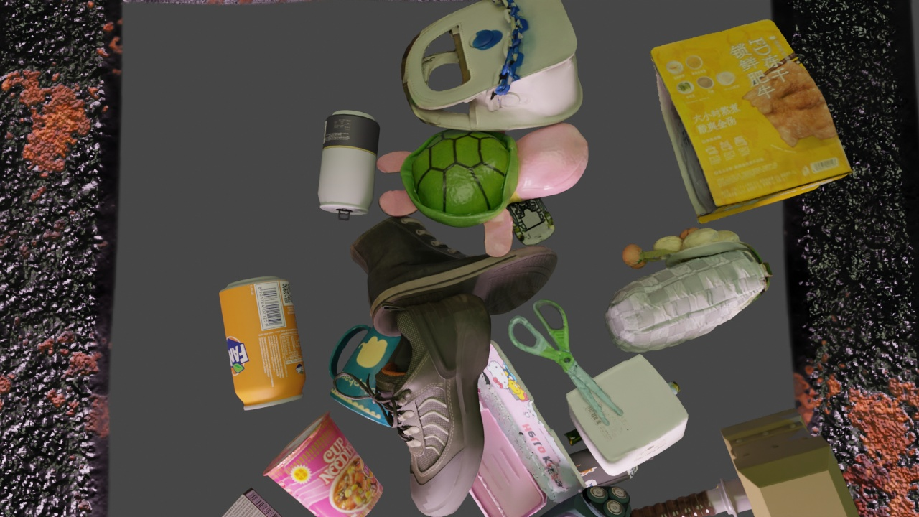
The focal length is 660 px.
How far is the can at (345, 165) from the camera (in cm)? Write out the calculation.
Edges: (354, 111), (342, 220)
True size across the view ~ 13.1 cm
Apparent size = sqrt((354 - 342)**2 + (220 - 111)**2) = 110 px
Distance from the camera = focal length * true size / apparent size = 660 * 13.1 / 110 = 78.6 cm
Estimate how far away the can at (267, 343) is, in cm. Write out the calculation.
Edges: (252, 278), (274, 405)
True size across the view ~ 14.9 cm
Apparent size = sqrt((274 - 252)**2 + (405 - 278)**2) = 129 px
Distance from the camera = focal length * true size / apparent size = 660 * 14.9 / 129 = 76.2 cm
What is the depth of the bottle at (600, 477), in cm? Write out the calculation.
Edges: (569, 455), (632, 476)
True size across the view ~ 7.6 cm
Apparent size = sqrt((632 - 569)**2 + (476 - 455)**2) = 66 px
Distance from the camera = focal length * true size / apparent size = 660 * 7.6 / 66 = 76.0 cm
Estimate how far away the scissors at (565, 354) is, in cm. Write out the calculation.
Edges: (536, 301), (619, 416)
True size across the view ~ 16.1 cm
Apparent size = sqrt((619 - 536)**2 + (416 - 301)**2) = 142 px
Distance from the camera = focal length * true size / apparent size = 660 * 16.1 / 142 = 74.8 cm
